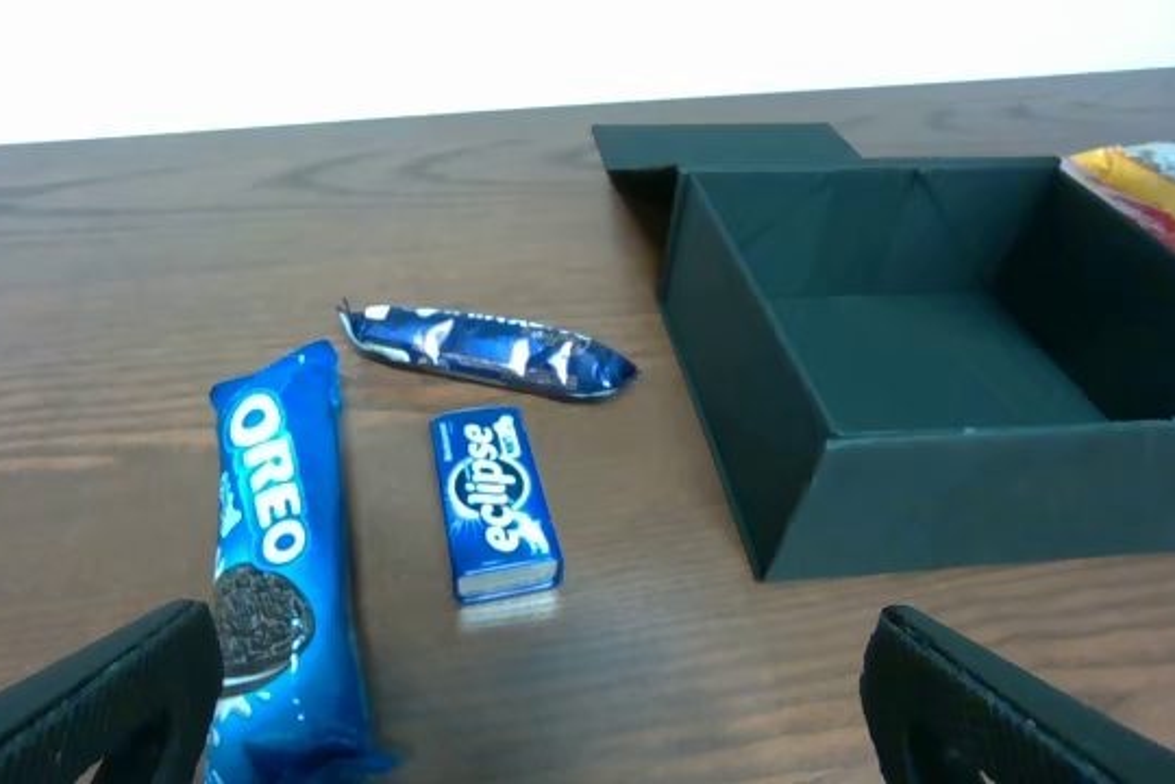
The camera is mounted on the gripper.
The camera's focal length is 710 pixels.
[INFO] foreground pick, the Eclipse pack @ (x=499, y=501) vs the container @ (x=923, y=371): Eclipse pack
[INFO] the blue wrapped bar @ (x=490, y=351) max extent (inches): 5.6
[INFO] the blue wrapped bar @ (x=490, y=351) grip opening (inches): 1.3
[INFO] estimated width of the Eclipse pack @ (x=499, y=501) (inches): 1.5
[INFO] closer to camera (the blue wrapped bar @ (x=490, y=351) vs the Oreo pack @ (x=281, y=554)): Oreo pack
